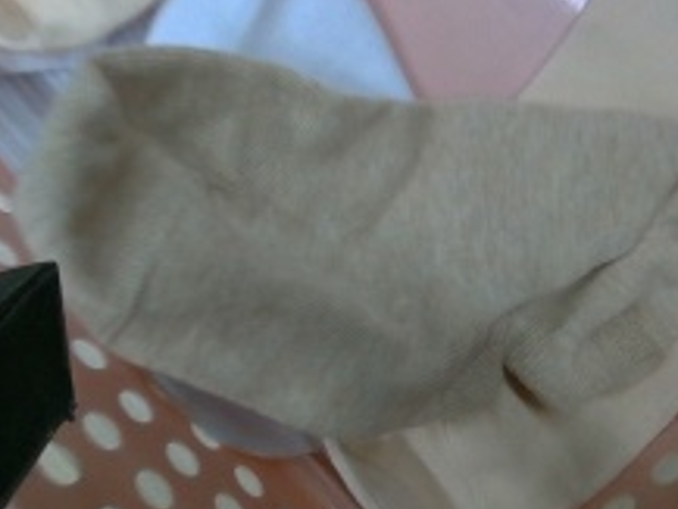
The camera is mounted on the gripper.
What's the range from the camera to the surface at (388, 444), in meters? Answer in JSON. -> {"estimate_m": 0.167}
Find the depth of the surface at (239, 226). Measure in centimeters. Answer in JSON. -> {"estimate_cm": 14.3}
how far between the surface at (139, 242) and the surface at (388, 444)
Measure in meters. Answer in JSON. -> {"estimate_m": 0.080}
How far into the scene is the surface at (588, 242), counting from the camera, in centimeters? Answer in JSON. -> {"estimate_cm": 15.4}
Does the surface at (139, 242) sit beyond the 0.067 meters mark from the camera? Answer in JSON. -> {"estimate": true}
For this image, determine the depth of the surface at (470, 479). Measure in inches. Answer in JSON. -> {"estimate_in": 6.7}
